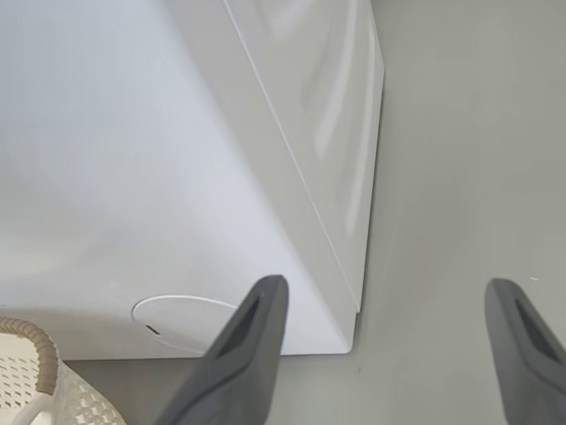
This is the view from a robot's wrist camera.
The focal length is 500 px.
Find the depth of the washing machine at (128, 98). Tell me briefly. Estimated at 20.9 cm.
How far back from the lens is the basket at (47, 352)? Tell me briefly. Looks like 35.7 cm.
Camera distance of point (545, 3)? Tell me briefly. Somewhere near 58.5 cm.
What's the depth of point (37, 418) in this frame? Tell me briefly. 33.1 cm or so.
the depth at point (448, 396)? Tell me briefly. Close to 35.1 cm.
